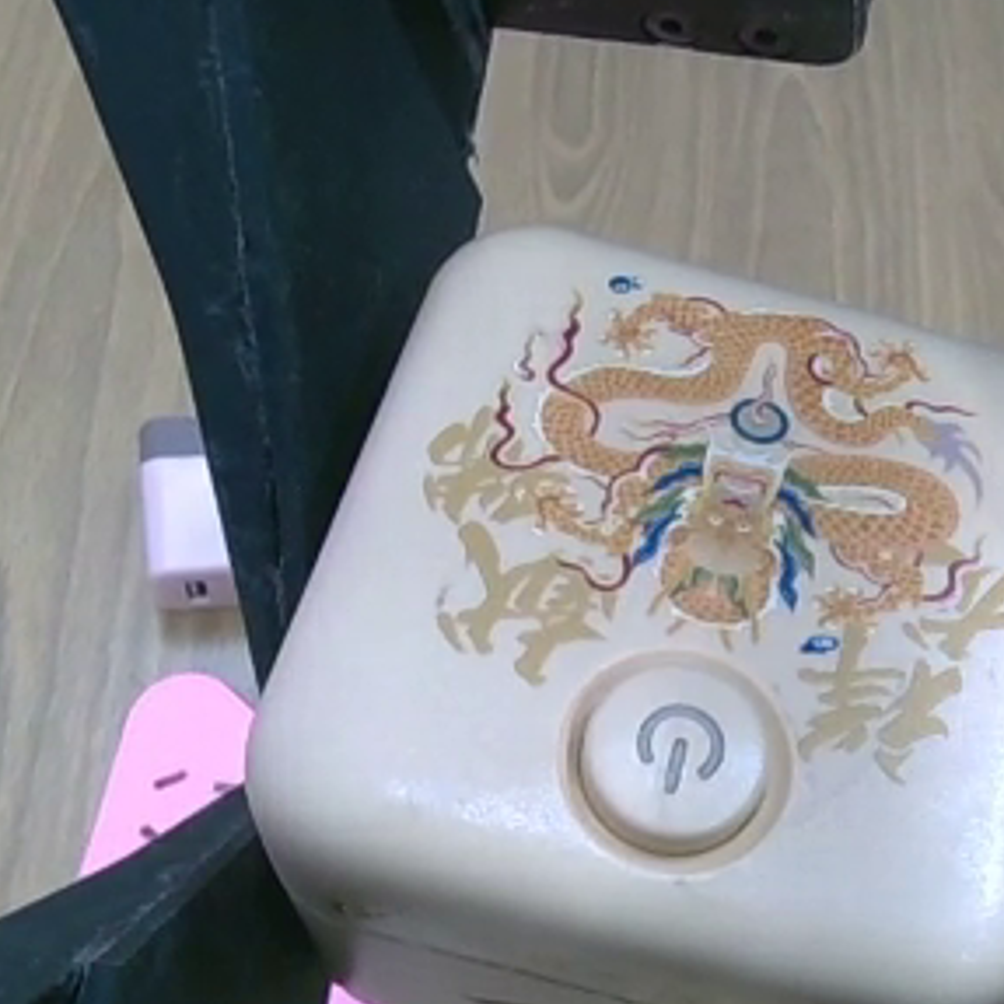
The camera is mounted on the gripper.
Q1. Which half of the photo should I crop off to remove the round power button at (676, 732), right or left?
A1. right

Q2. Cropping away the half of the image with the round power button at (676, 732), which half would be kept, left or right?
A2. left

